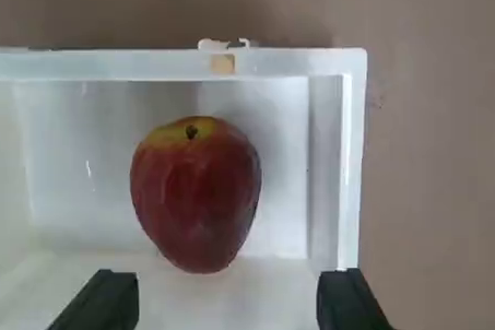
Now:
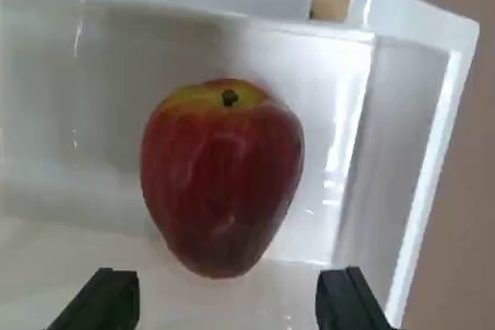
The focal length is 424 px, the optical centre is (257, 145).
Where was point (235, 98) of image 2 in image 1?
[195, 132]
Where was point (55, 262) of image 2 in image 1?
[78, 280]
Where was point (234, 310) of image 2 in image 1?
[222, 301]
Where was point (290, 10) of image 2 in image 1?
[199, 73]
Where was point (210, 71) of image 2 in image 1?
[183, 112]
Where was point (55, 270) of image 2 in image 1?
[79, 286]
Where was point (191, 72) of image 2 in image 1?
[168, 114]
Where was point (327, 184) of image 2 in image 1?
[290, 190]
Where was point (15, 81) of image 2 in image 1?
[34, 139]
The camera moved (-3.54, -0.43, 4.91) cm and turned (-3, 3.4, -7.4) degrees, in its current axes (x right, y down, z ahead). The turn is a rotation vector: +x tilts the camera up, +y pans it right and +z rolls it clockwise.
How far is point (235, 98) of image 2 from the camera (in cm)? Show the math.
Same point in image 1: (195, 132)
Lens distortion: small
Without the rotation = (195, 132) rotated by (3, -3.4, 7.4) degrees = (173, 100)
Parallax in x = 173 - 235 = -62 px
Pixels from centre = 173 - 257 = -84 px
Depth = (focal length · move right - pixels from centre · move ahead) / parallax = (424 · (-3.54) - (-84) · 4.91) / (-62) = (-1500.96 - (-412.44)) / (-62) = -1088.52 / (-62) = 17.6 cm
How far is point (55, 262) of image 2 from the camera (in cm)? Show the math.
Same point in image 1: (78, 280)
Lens distortion: small
Without the rotation = (78, 280) rotated by (3, -3.4, 7.4) degrees = (35, 233)
Parallax in y = 233 - 262 = -29 px
Pixels from centre = 233 - 145 = 88 px
Depth = (focal length · move down - pixels from centre · move ahead) / parallax = (424 · (-0.43) - 88 · 4.91) / (-29) = (-182.32 - 432.08) / (-29) = -614.4 / (-29) = 21.2 cm
